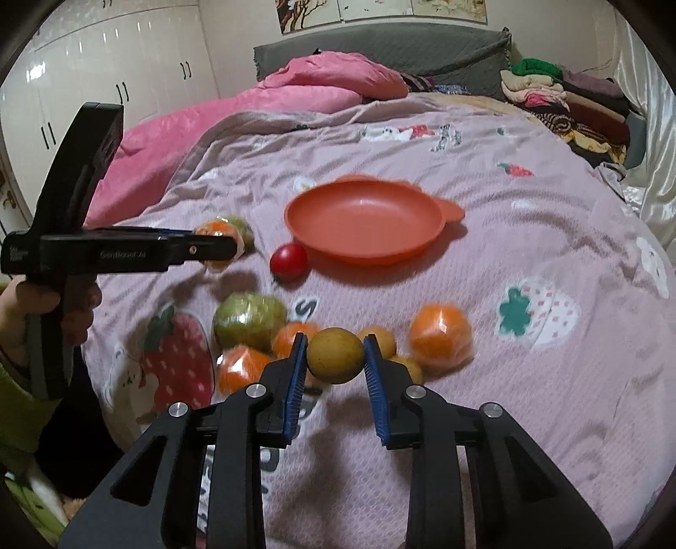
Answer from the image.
How far does the camera sit from the spot at pixel (268, 134), in centimeters?
Answer:
~48.7cm
Is the separation between the spot at pixel (488, 217) and the camera under 40cm?
Answer:
yep
Find a small yellow-brown fruit. Give the pixel, then the depth in centimeters.
Answer:
(335, 356), 10.4cm
